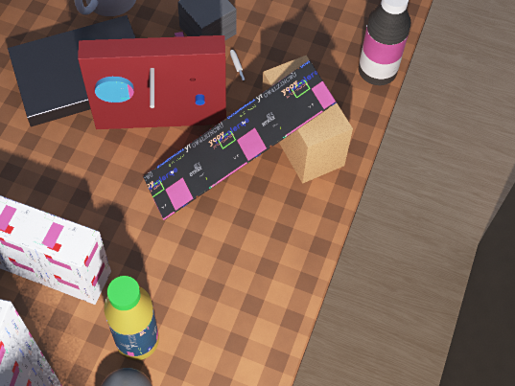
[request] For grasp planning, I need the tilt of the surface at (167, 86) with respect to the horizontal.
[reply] 90 deg
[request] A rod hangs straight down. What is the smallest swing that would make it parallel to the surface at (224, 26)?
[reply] 0 deg
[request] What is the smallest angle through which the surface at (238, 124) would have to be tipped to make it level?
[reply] 27 deg
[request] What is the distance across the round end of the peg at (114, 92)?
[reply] 44 millimeters
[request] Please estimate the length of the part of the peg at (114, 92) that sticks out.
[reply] 7 millimeters
